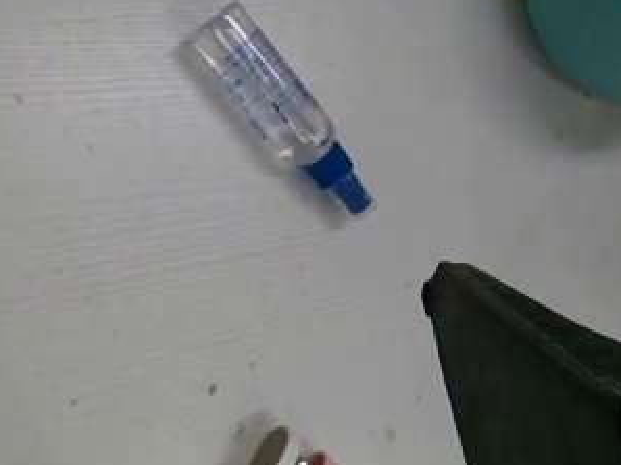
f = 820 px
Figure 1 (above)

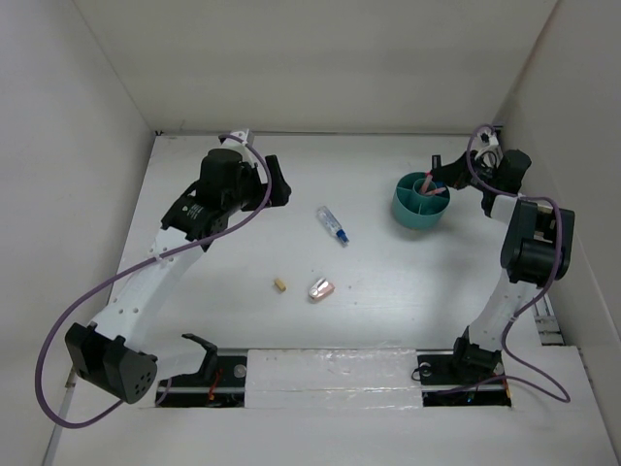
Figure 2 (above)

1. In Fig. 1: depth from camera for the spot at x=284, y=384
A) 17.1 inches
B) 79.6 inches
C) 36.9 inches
A
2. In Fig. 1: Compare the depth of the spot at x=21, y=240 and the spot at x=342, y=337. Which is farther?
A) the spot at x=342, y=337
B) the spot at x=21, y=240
A
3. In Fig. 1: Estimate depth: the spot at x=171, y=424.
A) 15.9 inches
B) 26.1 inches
A
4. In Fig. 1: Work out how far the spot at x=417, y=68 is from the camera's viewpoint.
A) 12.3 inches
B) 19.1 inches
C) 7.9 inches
B
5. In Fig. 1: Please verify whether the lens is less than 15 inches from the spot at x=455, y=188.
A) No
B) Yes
A
